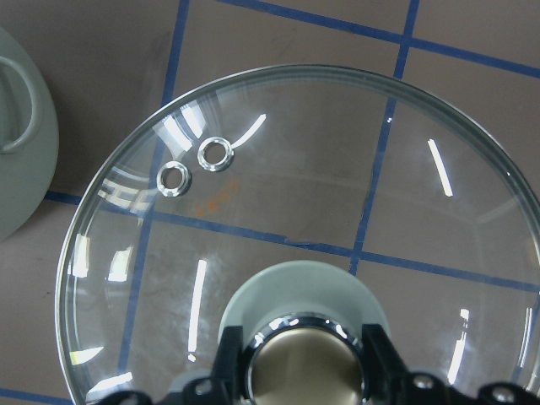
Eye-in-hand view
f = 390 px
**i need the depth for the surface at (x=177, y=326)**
Roughly 23.5 cm from the viewpoint.

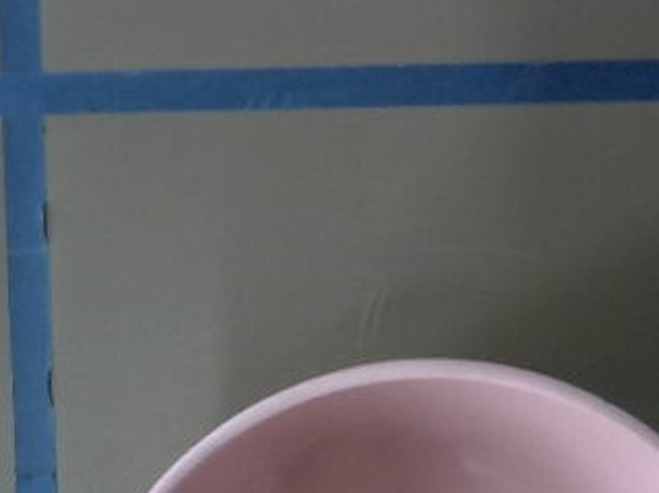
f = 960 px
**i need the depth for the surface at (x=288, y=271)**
Roughly 22.6 cm from the viewpoint.

